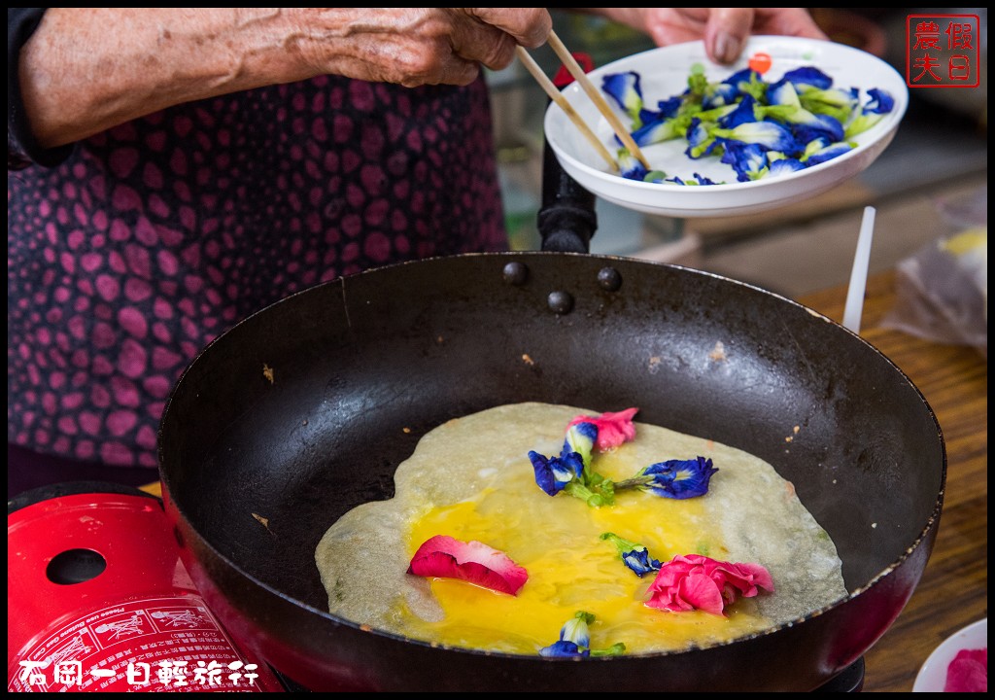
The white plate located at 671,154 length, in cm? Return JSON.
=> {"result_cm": 18.4}
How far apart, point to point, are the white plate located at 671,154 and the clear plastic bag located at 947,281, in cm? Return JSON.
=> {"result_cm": 21.1}
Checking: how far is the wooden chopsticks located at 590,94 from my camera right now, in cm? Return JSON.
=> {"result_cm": 72.2}
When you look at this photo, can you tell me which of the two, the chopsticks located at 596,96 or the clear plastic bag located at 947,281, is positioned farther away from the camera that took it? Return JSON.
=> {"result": "clear plastic bag"}
